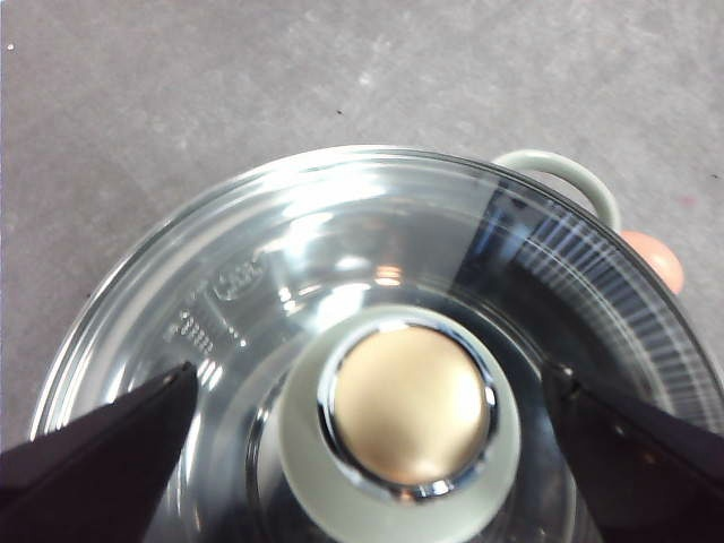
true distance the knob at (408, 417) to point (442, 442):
10 mm
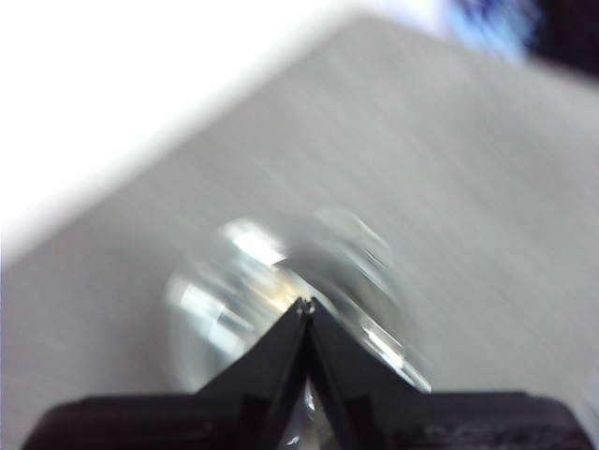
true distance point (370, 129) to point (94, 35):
470 mm
